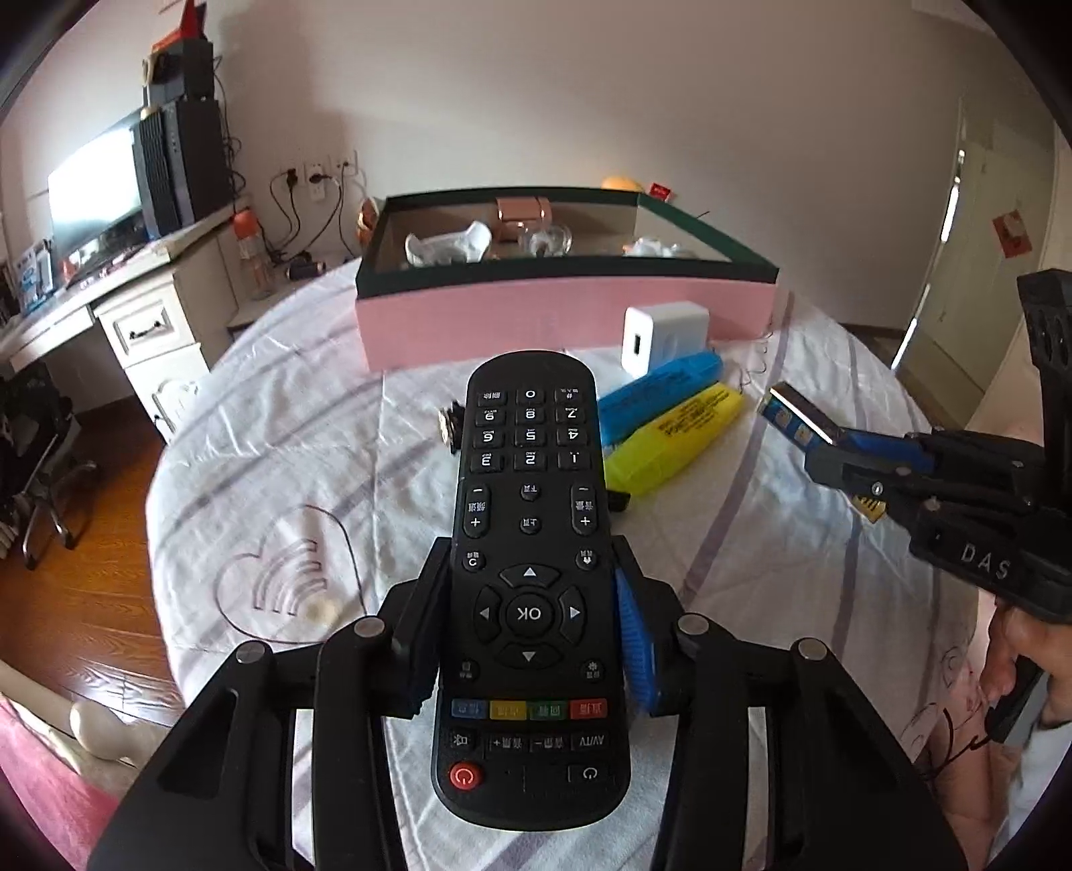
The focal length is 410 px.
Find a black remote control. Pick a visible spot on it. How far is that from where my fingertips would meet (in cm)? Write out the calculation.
Where the fingertips would meet: at (525, 549), depth: about 13.1 cm
Black remote control: at (530, 751), depth: about 7.1 cm
Ahead = object depth - fingertip depth = 7.1 - 13.1 = -6.0 cm
Right of the fingertips: about 0.1 cm
Down from the fingertips: about 3.2 cm
Distance = sqrt(ahead^2 + right^2 + down^2) = sqrt((-6.0)^2 + 0.1^2 + 3.2^2) = 6.8 cm
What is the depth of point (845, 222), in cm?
138.8
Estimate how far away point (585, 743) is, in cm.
7.1
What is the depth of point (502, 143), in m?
1.03
